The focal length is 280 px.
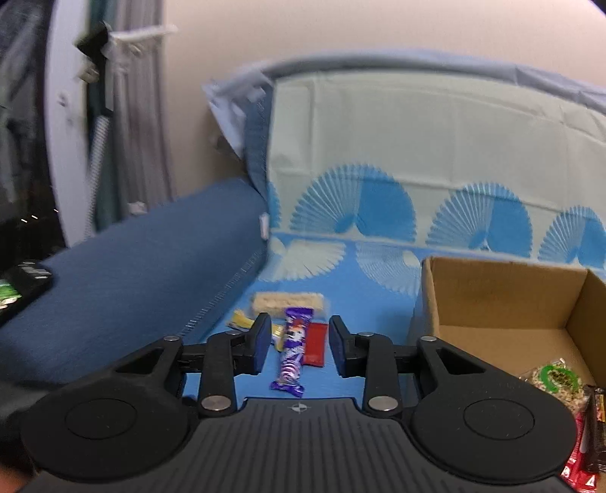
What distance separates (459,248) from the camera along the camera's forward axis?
1.795 ft

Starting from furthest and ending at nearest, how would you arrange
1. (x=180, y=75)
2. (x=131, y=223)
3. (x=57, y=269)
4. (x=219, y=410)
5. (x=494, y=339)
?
(x=180, y=75) > (x=131, y=223) > (x=494, y=339) > (x=57, y=269) > (x=219, y=410)

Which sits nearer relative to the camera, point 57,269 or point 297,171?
point 57,269

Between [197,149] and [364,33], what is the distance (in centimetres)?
65.0

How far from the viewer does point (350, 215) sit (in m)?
0.601

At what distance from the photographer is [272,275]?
56.5 centimetres

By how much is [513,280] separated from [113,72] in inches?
37.32

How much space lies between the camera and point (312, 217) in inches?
24.51

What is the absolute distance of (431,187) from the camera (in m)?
0.540

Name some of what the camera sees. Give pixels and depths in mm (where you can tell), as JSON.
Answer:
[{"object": "pale rice bar", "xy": [290, 302]}, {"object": "cardboard box", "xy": [504, 307], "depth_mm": 307}, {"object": "green-labelled pack", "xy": [555, 377]}, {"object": "denim-blue sofa armrest", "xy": [133, 273], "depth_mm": 286}, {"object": "yellow Alpenliebe pack", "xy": [242, 321], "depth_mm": 395}, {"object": "red pack", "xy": [315, 343], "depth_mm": 366}]

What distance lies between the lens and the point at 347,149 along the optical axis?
57.3 centimetres

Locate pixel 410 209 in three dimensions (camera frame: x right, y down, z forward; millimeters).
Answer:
(233, -94, 562)

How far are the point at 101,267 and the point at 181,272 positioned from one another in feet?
0.368

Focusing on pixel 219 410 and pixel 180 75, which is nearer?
pixel 219 410

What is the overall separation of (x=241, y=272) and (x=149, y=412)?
47.3 centimetres

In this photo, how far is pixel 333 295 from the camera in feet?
1.603

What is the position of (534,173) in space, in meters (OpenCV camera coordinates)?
(0.530, -0.184, 0.459)

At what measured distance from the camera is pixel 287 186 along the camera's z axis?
616mm
